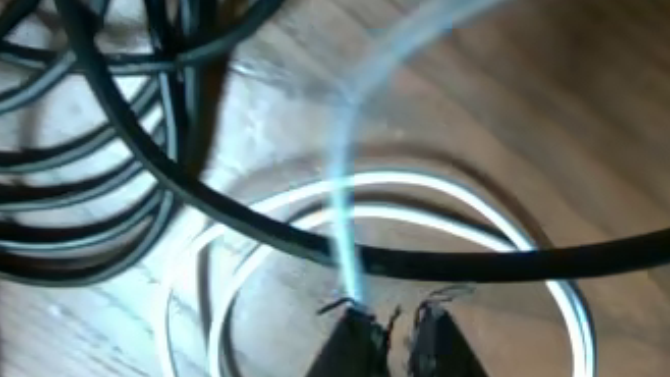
**As seen in the photo, which lies farther from the camera: the surface at (143, 327) or the surface at (609, 164)?**
surface at (143, 327)

**depth check: the surface at (11, 176) vs the surface at (365, 13), which is farther**
surface at (11, 176)

**How far does the camera sit from the surface at (243, 31), in centimeters? A rough figure will do. Digits only.**
14

**Would the surface at (178, 337) be more than 10 cm from the camera in this shot? (yes/no)**
yes

**Estimate the distance from the camera to the surface at (461, 145). Measure in centimeters. A rough figure will do. Digits only.**
15

**distance the surface at (143, 327) and the surface at (243, 31)
Measure in centimeters. A rough figure will do. Digits only.**
9

